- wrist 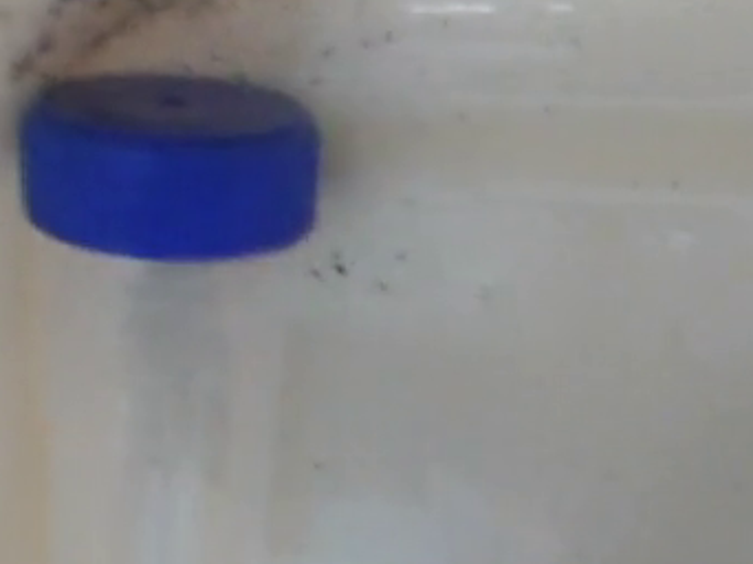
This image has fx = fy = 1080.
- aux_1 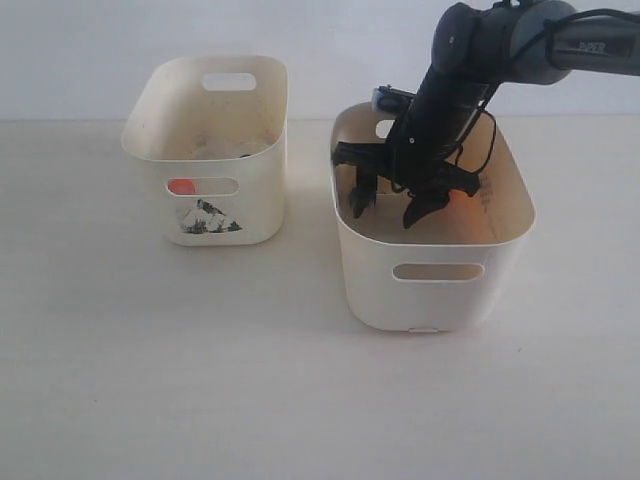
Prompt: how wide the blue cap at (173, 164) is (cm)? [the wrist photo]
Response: 3.2

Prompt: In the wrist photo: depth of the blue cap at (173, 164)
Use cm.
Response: 11.0

